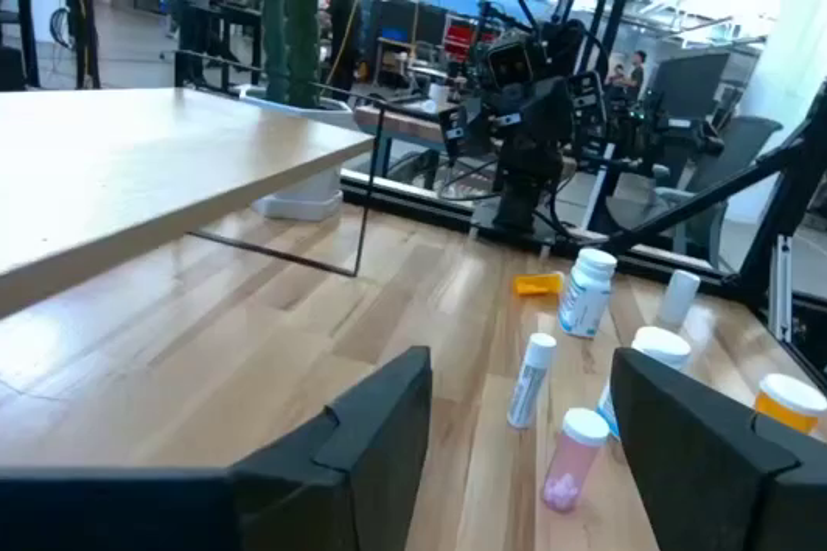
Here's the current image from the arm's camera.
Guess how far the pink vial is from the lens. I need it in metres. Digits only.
0.292

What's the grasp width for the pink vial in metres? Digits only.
0.022

